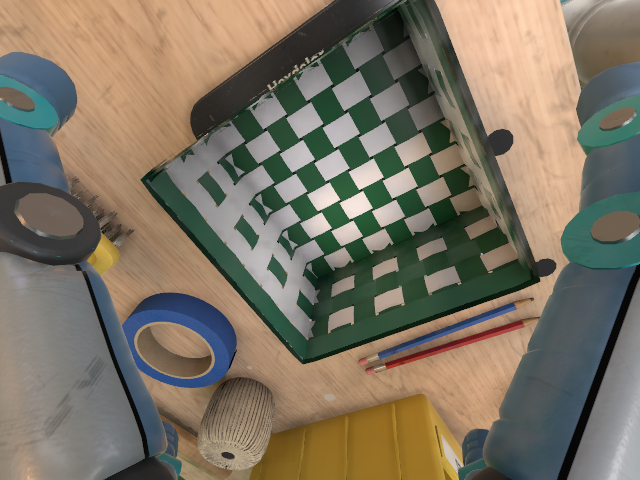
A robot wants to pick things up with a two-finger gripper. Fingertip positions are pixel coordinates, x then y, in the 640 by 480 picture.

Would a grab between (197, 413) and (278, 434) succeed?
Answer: Yes

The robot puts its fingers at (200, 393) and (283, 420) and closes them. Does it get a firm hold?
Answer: No

